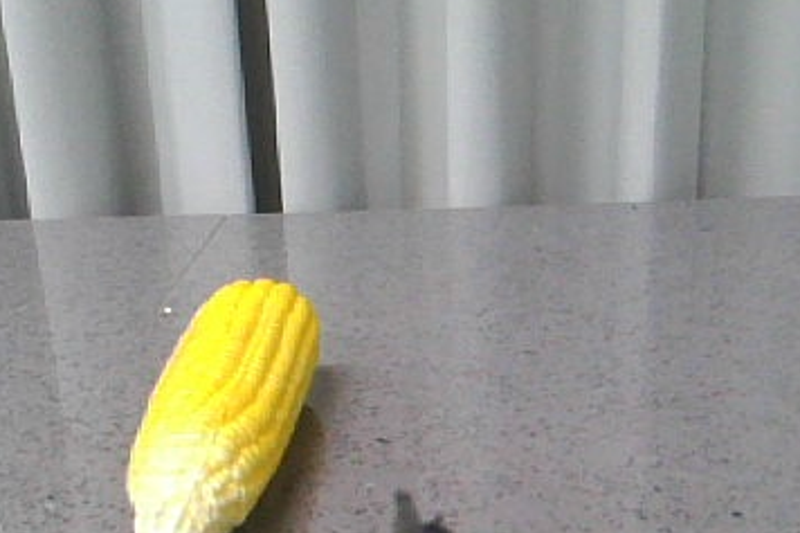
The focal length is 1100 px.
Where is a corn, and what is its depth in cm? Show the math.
Location: (230, 394)
Edge pixels: (150, 396), (282, 453)
Span in the image = √((282 - 150)² + (453 - 396)²) = 144 px
True span ≈ 4.6 cm
Distance = focal length · true span / span in the image = 1100 · 4.6 / 144 = 35.1 cm
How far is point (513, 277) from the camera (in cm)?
59.1
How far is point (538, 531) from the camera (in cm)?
34.1
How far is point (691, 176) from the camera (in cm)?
74.3
